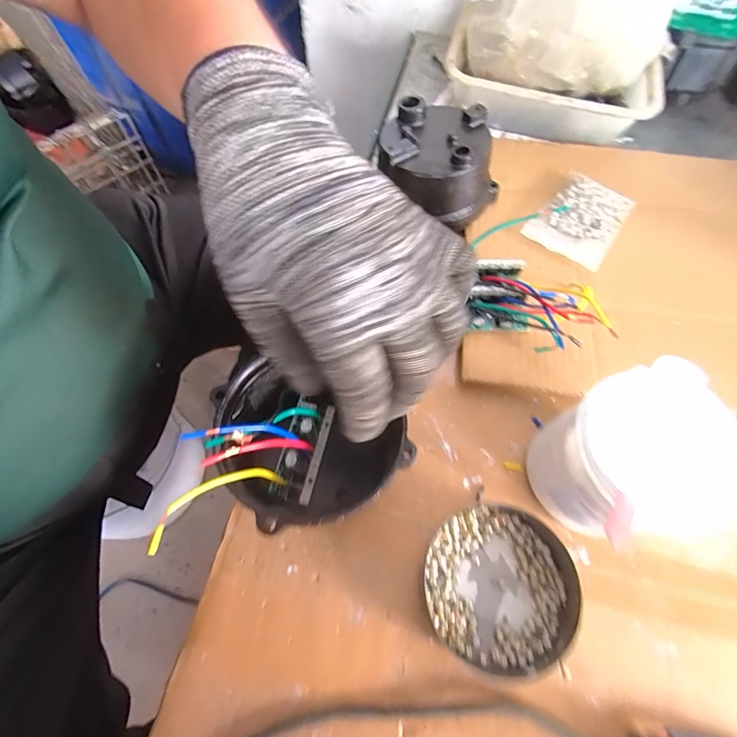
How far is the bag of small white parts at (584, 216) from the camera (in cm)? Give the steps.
Edge pixels: (524, 223), (600, 265)
Real span ≈ 9.3 cm
Span in pixels = √((600 − 524)² + (265 − 223)²) = 87 px
Focal length ≈ 400 px
Distance = focal length × real span ÷ span in pixels = 400 × 9.3 ÷ 87 = 42.8 cm
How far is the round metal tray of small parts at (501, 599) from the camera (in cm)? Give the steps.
Edge pixels: (503, 504), (505, 678)
Real span ≈ 12.3 cm
Span in pixels = √((505 − 503)² + (678 − 504)²) = 174 px
Distance = focal length × real span ÷ span in pixels = 400 × 12.3 ÷ 174 = 28.3 cm
